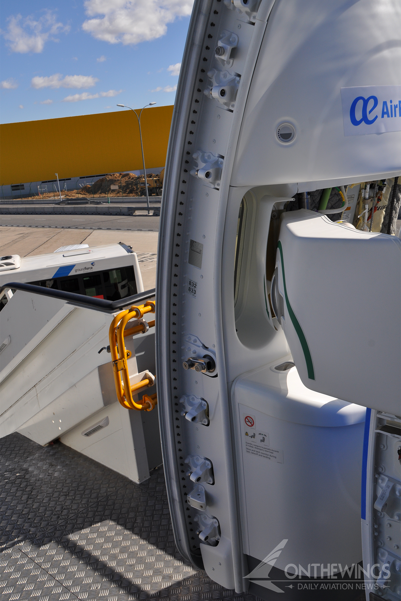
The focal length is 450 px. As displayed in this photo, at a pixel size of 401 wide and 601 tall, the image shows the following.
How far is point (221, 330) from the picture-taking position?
7.14ft

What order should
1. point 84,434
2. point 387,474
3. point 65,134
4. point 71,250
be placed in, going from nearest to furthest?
1. point 387,474
2. point 84,434
3. point 71,250
4. point 65,134

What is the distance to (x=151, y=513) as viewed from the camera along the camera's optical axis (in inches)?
134

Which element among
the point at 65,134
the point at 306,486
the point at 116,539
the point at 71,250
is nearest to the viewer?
the point at 306,486

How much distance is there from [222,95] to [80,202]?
37.8 metres

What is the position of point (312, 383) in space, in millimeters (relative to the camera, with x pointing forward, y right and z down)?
(1781, 438, 325)

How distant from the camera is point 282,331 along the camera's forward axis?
8.39 ft

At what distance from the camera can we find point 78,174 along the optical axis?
47500 millimetres

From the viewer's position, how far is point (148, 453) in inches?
149

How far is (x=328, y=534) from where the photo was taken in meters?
2.14

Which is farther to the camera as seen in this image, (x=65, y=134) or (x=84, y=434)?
(x=65, y=134)

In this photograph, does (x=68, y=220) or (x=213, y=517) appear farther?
(x=68, y=220)

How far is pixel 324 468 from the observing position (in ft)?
6.78

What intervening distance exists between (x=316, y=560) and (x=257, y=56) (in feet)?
7.37

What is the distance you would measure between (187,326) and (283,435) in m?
0.72

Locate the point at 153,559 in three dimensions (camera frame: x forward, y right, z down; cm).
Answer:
(299, -31, 171)

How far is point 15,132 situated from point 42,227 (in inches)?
1064

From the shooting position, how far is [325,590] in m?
2.21

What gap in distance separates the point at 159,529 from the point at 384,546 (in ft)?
6.18

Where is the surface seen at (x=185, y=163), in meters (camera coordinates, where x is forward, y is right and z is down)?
(2.11, -0.07, -0.64)

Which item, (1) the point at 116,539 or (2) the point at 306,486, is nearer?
(2) the point at 306,486

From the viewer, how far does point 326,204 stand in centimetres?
249

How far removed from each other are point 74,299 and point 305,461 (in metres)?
2.38
